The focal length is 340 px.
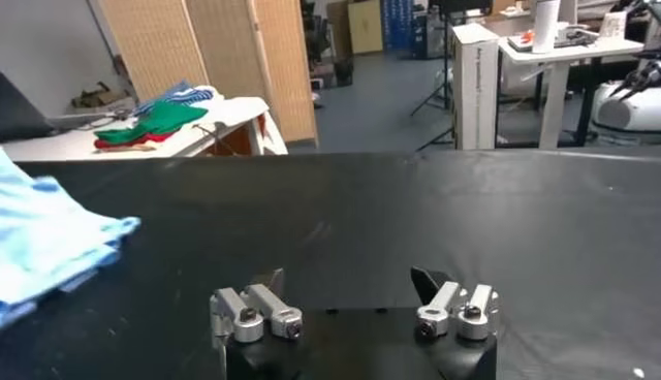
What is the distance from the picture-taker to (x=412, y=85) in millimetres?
4334

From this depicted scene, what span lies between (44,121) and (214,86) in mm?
1267

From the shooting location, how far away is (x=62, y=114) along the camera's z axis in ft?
10.50

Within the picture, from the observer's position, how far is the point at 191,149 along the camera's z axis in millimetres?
1003

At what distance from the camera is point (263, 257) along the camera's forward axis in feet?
1.43

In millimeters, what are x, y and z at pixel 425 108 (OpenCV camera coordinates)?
(935, -883, 3442)

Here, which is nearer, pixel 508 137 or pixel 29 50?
pixel 508 137

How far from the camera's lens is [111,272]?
18.18 inches

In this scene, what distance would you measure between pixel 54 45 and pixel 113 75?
0.61 metres

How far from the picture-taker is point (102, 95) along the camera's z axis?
3177 mm

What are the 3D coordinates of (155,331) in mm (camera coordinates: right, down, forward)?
(-188, 144, 357)

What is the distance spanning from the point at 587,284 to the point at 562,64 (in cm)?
120.5

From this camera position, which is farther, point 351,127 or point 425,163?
point 351,127

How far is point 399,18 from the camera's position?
6679mm

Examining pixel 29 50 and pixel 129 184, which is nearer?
pixel 129 184

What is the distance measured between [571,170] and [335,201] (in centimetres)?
34.8

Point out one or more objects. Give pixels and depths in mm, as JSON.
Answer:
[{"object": "shirt", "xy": [46, 243], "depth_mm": 446}]

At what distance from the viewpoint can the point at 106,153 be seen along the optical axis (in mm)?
977
